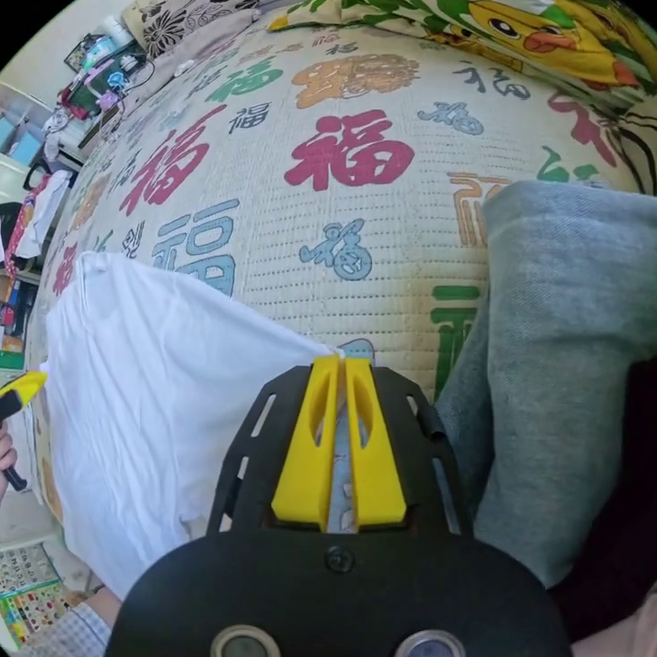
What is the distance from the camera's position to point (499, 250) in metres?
0.113

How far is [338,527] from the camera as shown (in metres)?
0.155

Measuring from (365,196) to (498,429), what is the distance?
202mm

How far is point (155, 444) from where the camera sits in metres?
0.208

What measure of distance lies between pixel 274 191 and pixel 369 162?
94 mm

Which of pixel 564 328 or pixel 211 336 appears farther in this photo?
pixel 211 336

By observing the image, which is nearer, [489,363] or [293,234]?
[489,363]

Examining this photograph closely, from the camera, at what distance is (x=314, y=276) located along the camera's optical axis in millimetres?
202

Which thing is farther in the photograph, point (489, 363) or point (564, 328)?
point (489, 363)

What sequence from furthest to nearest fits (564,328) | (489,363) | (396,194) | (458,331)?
(396,194) > (458,331) > (489,363) > (564,328)

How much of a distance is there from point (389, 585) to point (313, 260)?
0.668 ft

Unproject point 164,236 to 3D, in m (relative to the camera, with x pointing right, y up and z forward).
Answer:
(-0.200, 0.118, 0.271)

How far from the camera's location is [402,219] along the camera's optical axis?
0.195 metres

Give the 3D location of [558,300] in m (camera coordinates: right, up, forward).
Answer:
(0.098, 0.016, 0.083)

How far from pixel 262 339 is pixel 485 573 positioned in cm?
19.1

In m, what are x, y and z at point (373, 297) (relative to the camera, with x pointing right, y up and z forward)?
(0.033, 0.023, 0.187)

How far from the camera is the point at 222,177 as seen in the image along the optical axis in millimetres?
263

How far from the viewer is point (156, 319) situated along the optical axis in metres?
0.229

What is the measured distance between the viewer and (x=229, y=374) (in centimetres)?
20.0

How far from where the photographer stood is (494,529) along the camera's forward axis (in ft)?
0.272

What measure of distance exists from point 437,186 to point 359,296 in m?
0.124

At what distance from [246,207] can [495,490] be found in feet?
0.982

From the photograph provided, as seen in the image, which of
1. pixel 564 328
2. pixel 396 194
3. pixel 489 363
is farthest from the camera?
pixel 396 194
